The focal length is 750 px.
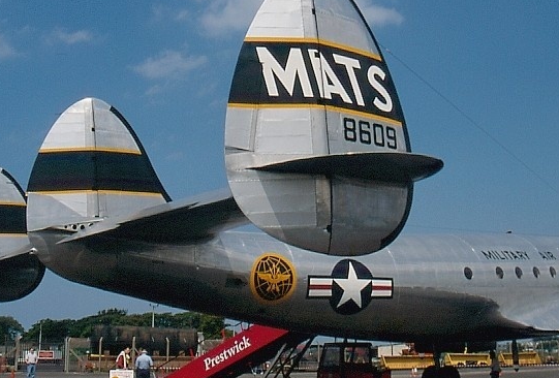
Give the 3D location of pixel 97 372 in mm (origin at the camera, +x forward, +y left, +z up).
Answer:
(45919, 10999, -11117)

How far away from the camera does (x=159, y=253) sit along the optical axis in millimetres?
12587

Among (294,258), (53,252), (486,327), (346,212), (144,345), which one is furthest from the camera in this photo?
(144,345)

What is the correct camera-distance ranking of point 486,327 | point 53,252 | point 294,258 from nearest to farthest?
point 53,252, point 294,258, point 486,327

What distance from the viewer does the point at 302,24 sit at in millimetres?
9003

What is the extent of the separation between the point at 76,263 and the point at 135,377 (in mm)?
13170

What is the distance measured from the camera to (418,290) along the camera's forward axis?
1711cm

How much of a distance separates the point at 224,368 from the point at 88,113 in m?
9.52

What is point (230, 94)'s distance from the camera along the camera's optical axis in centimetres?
864

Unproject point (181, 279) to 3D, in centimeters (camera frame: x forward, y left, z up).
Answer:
(1310, 170, -157)

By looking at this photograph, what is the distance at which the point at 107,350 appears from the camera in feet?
187

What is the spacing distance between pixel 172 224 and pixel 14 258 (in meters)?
6.22

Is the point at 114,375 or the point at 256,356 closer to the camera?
the point at 256,356

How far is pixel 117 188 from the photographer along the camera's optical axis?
41.8ft

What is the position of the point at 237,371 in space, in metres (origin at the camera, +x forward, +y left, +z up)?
(20.32, 1.15, -4.94)

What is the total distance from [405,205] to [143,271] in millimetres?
5532

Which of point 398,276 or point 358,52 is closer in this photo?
point 358,52

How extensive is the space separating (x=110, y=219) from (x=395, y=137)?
467 cm

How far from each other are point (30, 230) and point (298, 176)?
18.8 ft

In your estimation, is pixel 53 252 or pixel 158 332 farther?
pixel 158 332

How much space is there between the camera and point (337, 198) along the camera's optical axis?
8135 millimetres

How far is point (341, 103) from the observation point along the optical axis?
8798 millimetres

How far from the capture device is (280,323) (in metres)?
15.5
